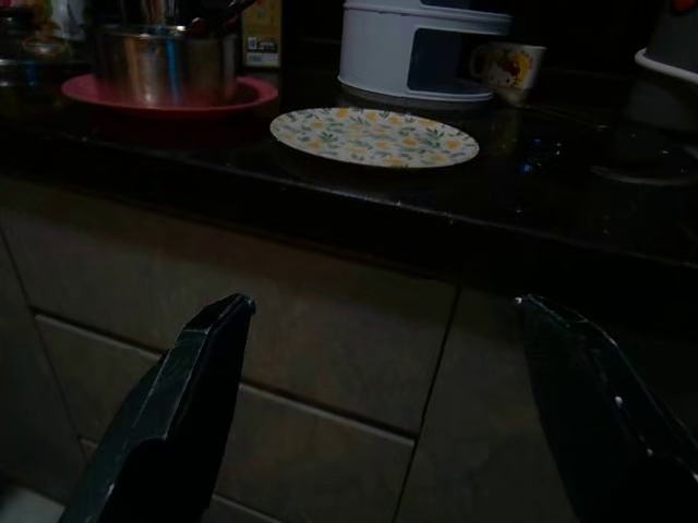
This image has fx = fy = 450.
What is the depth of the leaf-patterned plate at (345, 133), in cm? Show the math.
Physical size ≈ 18.0 cm
Edges: (270, 124), (478, 150)
Size in the image = √((478 - 270)² + (150 - 124)²) = 210 px
Depth = focal length × physical size / size in the image = 450 × 18.0 / 210 = 38.6 cm
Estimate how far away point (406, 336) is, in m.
0.36
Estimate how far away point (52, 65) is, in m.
0.56
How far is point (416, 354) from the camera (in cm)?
36.6
